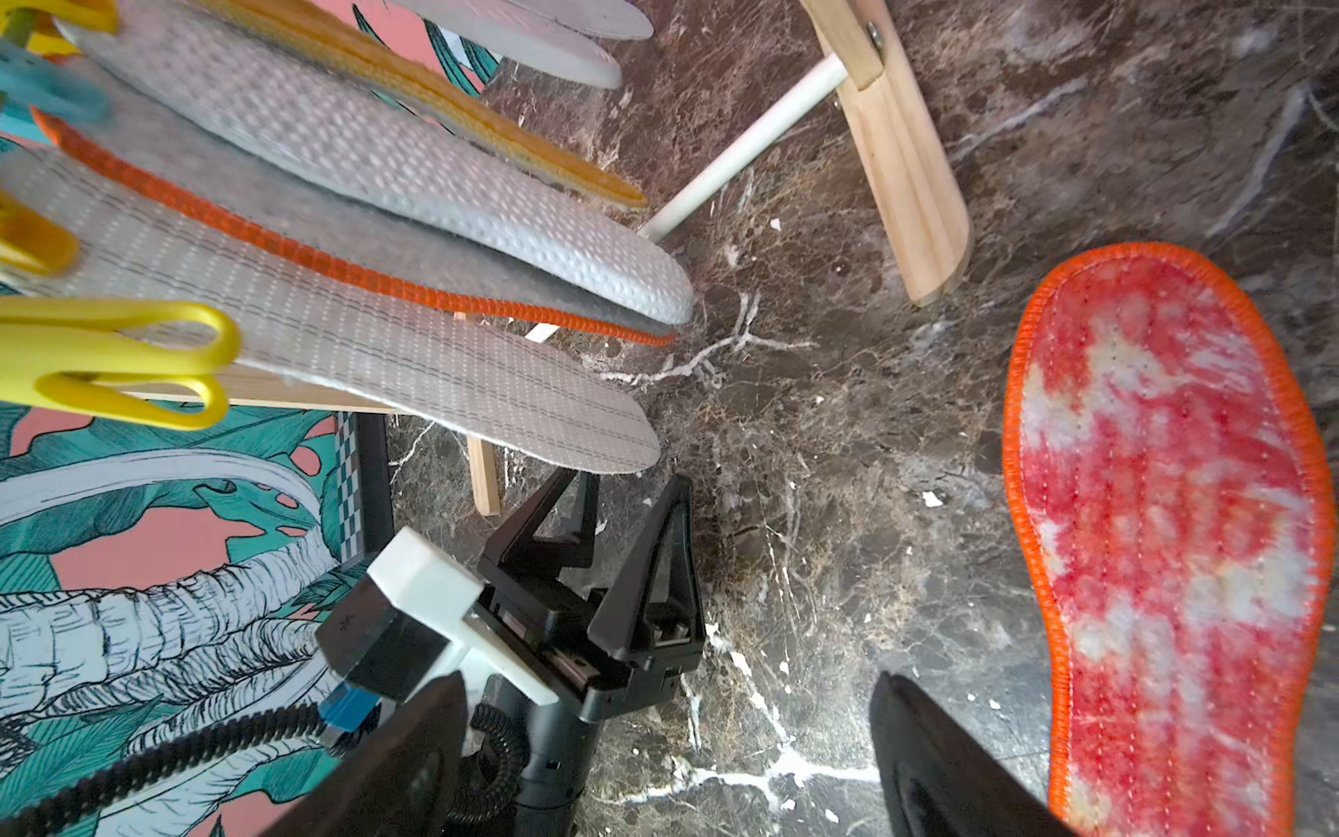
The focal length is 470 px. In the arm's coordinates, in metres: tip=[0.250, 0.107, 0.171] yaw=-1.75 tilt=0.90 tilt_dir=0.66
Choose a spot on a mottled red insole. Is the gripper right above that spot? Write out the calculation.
Mottled red insole: pixel (1169, 475)
Spot straight below the gripper: (912, 575)
Gap right in the image ≈ 0.082 m
Gap up in the image ≈ 0.043 m
Image right, in the arm's axes = (cos(yaw), sin(yaw)) = (cos(-1.75), sin(-1.75)) = (-0.178, -0.984)
Image up, in the arm's axes = (-sin(yaw), cos(yaw)) = (0.984, -0.178)
Move = gap right * image right + gap up * image up = 0.082 * (-0.178, -0.984) + 0.043 * (0.984, -0.178) = (0.028, -0.088) m
Target = tip + move = (0.250, 0.107) + (0.028, -0.088) = (0.278, 0.019) m
Distance to move = sqrt(0.028^2 + (-0.088)^2) = 0.092 m
Lined up (within 0.02 m)? 0.092 >= 0.02, so no
